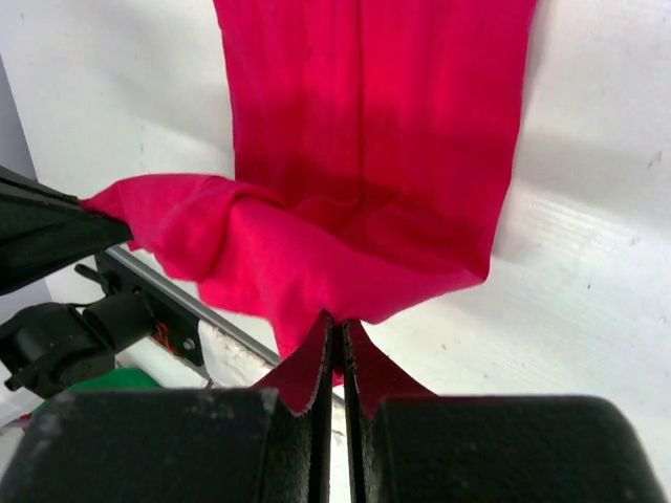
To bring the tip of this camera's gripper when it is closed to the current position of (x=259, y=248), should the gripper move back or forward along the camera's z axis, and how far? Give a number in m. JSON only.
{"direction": "forward", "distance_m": 0.026}

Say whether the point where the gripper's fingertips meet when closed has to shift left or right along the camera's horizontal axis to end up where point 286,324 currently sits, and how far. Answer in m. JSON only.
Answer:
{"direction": "left", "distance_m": 0.021}

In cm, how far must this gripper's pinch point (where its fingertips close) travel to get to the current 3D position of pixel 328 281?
1.0

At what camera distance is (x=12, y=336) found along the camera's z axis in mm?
384

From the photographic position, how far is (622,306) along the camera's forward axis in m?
0.206

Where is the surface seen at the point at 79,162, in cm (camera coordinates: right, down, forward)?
(-30.7, -11.0, 47.3)

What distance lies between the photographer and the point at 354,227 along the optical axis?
0.255 metres

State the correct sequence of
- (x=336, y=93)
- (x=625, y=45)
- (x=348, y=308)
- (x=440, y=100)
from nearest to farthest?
(x=348, y=308), (x=625, y=45), (x=440, y=100), (x=336, y=93)

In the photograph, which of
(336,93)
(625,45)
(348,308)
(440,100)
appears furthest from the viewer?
(336,93)

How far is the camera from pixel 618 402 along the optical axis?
0.748ft

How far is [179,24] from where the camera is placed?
0.296 metres

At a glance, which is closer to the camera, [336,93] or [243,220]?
[243,220]

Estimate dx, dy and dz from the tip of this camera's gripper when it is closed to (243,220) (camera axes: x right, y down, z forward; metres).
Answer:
(-0.044, -0.035, 0.036)

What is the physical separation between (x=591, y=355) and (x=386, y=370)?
190mm

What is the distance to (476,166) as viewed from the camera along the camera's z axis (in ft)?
0.696

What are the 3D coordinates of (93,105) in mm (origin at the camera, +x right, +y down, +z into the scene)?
(-248, -152, 404)

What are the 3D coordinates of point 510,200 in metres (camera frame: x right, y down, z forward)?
(0.087, -0.030, 0.216)

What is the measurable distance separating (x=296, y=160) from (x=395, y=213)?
0.268ft

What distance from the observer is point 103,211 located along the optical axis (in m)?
0.237

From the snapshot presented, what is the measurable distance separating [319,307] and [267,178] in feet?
0.562

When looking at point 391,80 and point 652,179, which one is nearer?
point 652,179

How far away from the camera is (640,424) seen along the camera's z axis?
0.742 ft

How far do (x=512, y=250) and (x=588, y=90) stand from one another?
8.6 cm

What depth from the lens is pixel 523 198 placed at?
0.212 m

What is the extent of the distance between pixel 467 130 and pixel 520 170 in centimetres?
3.4

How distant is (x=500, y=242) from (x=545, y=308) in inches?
1.77
